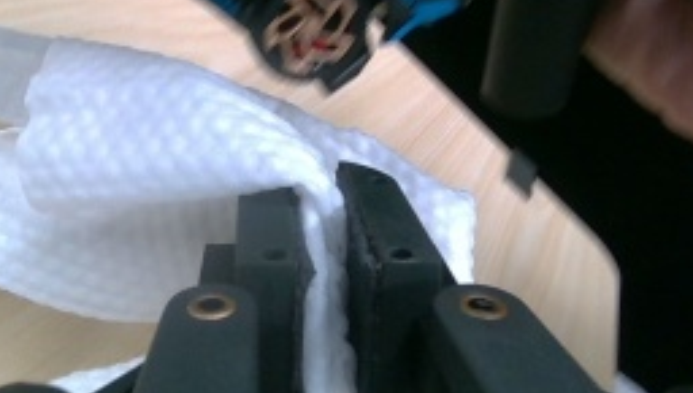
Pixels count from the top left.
Q1. camera to point (44,93) distance pls
[a] 0.056 m
[b] 0.091 m
[c] 0.035 m
A1. [b] 0.091 m

Q2. At what distance from the camera does point (309,378) appear?
[a] 0.130 m
[b] 0.082 m
A2. [b] 0.082 m

Q3. Point (161,123) closer than 0.06 m to the lens?
[a] No
[b] Yes
A3. [a] No

Q4. Find the real distance, not the image one, between point (44,93) and point (161,123).
A4. 0.022 m.

Q5. Point (288,93) farther than point (63,4) by?
[a] 0.350 m
[b] 0.122 m
[c] 0.207 m
[d] 0.072 m
A5. [d] 0.072 m

Q6. What's the camera depth reading for point (426,380)?
[a] 0.216 m
[b] 0.367 m
[c] 0.075 m
[d] 0.127 m
A6. [c] 0.075 m

Q7. In this picture, how far from the camera is point (577,269)?
[a] 1.644 m
[b] 0.804 m
[c] 0.393 m
[d] 3.363 m
A7. [c] 0.393 m

